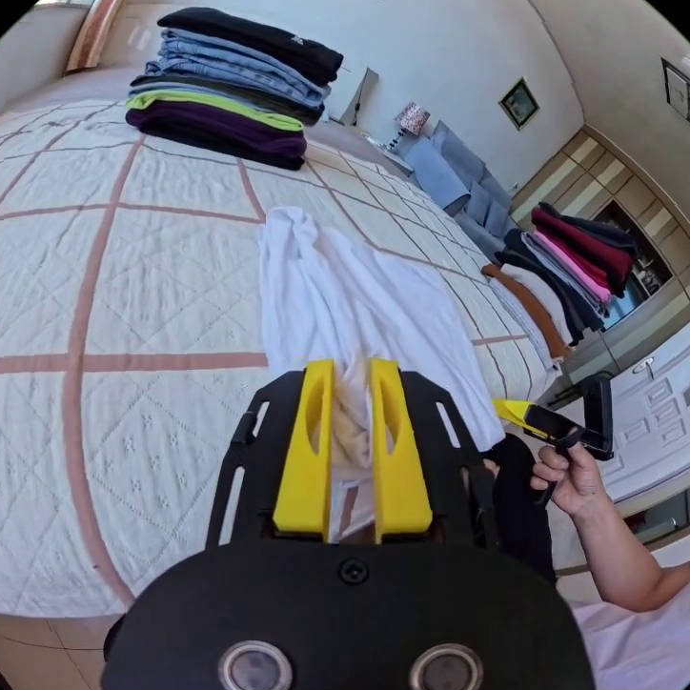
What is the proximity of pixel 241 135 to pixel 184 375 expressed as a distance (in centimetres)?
51.3

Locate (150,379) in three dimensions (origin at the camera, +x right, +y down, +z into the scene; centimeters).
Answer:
(-12.6, 2.0, 14.4)

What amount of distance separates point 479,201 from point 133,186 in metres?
3.22

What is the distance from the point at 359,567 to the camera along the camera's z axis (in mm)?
45

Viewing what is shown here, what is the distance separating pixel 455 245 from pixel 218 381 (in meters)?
0.85

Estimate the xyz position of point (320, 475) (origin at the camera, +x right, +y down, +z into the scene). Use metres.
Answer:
(-0.007, 0.037, 0.070)

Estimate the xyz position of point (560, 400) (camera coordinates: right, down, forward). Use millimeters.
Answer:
(2164, 512, 2115)

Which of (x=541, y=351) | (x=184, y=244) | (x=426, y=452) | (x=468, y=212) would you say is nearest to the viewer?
(x=426, y=452)

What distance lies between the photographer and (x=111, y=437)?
113 millimetres

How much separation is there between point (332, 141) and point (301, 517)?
1.25 metres

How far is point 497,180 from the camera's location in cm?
262.5

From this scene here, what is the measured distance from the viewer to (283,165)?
1.552ft

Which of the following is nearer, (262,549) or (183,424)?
(262,549)

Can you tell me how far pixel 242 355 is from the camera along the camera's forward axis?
0.632 feet

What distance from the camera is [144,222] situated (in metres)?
0.21

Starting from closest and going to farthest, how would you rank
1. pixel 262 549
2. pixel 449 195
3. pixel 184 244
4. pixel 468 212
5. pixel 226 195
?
pixel 262 549 → pixel 184 244 → pixel 226 195 → pixel 449 195 → pixel 468 212

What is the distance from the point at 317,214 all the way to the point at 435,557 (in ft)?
1.46

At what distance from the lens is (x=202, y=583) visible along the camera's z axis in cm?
3.7

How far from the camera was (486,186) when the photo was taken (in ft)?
8.36

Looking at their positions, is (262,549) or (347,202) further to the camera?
(347,202)

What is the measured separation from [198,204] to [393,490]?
35.1 cm

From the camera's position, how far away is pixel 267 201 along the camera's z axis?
35.3 centimetres
